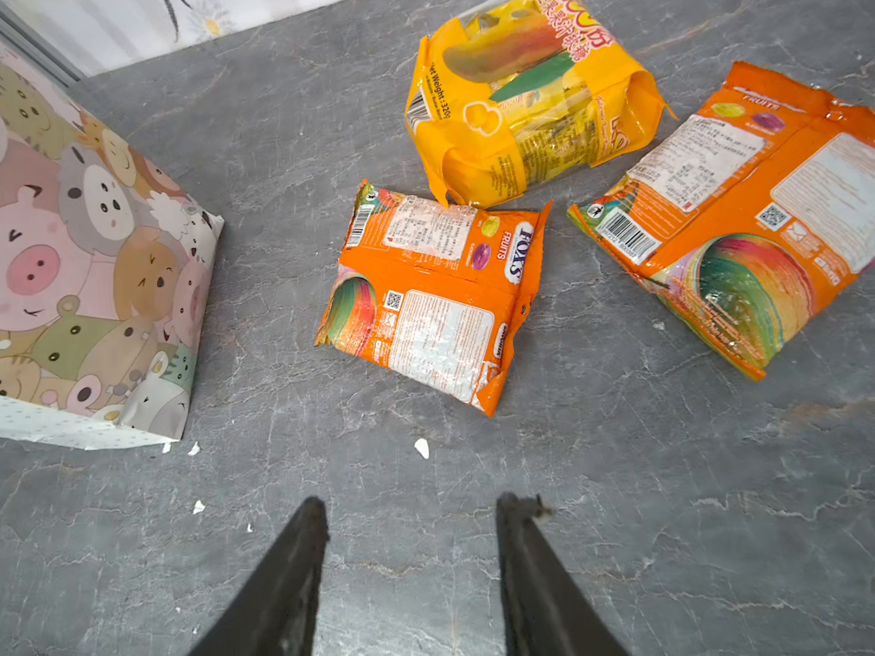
<question>Which of the orange packet @ (436, 285) or the yellow packet @ (532, 97) has the larger y coordinate if y increases upward in the image?</question>
<answer>The yellow packet.</answer>
<question>During a left-to-right gripper sweep in the camera's view, is the yellow packet @ (532, 97) reached after or before the gripper's present spot?</question>
<answer>After.</answer>
